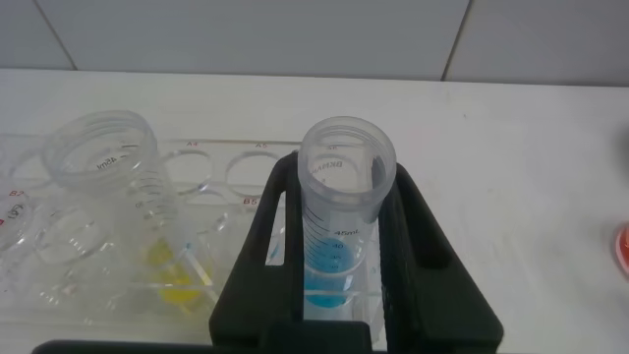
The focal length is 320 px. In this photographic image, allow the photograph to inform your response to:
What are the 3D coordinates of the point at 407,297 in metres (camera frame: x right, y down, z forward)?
(0.022, 0.027, 0.074)

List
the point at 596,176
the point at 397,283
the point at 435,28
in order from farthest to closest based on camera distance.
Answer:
the point at 435,28, the point at 596,176, the point at 397,283

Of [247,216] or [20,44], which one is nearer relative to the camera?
[247,216]

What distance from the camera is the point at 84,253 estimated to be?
197 mm

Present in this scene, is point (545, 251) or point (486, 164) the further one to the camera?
point (486, 164)

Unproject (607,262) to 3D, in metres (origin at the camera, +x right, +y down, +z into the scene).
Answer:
(0.193, 0.053, 0.206)

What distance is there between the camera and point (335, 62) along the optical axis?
1.079ft

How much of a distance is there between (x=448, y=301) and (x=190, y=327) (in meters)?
0.152

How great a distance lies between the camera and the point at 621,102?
0.323 m

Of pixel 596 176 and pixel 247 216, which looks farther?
pixel 596 176

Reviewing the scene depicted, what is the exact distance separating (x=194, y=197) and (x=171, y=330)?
9.3cm

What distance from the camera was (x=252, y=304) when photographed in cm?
7.1

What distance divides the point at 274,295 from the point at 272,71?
302 mm

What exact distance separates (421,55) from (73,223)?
0.329 metres

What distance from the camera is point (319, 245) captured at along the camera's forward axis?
12.3 cm

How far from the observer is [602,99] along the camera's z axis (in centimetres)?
32.6

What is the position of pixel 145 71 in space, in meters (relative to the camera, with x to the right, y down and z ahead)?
(-0.179, -0.117, 0.340)

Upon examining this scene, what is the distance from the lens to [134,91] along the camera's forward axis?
0.320 metres

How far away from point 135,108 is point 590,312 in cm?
38.2

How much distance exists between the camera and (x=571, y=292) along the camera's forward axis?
0.193 m

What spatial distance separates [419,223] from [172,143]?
0.239 meters

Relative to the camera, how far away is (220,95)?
0.318 meters

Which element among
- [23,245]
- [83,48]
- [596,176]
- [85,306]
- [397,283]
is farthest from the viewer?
[83,48]
